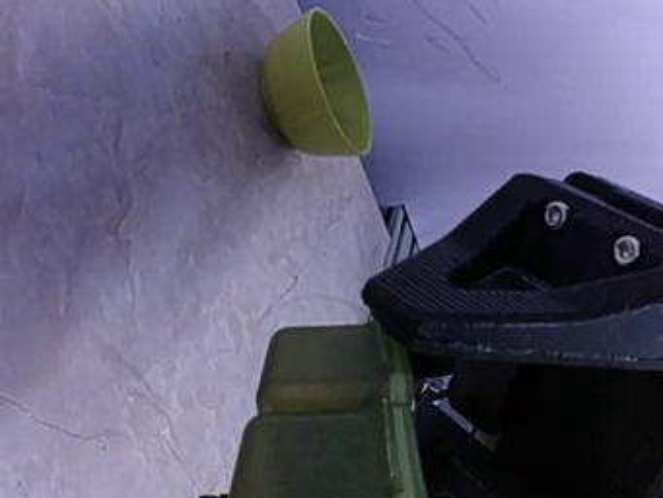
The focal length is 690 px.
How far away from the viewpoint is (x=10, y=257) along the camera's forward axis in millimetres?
227

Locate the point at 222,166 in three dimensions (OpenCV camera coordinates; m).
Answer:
(-0.064, -0.048, 0.397)

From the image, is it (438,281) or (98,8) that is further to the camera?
(98,8)

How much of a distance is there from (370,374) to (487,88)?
25.13 inches

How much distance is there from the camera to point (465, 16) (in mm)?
660

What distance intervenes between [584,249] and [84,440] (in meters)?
0.19

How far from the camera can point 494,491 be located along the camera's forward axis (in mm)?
165

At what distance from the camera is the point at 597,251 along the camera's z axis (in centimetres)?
14.5

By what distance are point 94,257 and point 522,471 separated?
0.19 m

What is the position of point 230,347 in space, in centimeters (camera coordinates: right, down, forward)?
(-5.3, 5.2, 35.8)

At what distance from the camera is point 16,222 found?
9.20 inches

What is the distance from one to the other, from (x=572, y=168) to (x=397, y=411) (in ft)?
2.25

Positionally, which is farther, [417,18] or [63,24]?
[417,18]

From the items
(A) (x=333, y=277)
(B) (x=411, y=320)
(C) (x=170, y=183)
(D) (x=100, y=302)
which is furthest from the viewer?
(A) (x=333, y=277)

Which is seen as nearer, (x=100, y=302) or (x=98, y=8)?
(x=100, y=302)

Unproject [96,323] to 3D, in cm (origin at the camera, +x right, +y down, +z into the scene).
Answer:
(-9.4, 3.1, 26.4)

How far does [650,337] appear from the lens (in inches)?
4.95

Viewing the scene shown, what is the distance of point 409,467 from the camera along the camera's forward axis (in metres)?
0.08

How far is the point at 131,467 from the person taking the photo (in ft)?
0.86

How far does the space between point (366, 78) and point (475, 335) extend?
2.064 feet

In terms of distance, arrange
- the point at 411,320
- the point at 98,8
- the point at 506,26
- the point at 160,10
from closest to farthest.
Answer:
the point at 411,320 → the point at 98,8 → the point at 160,10 → the point at 506,26

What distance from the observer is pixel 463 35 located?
0.67 meters

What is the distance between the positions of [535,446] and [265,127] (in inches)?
13.42
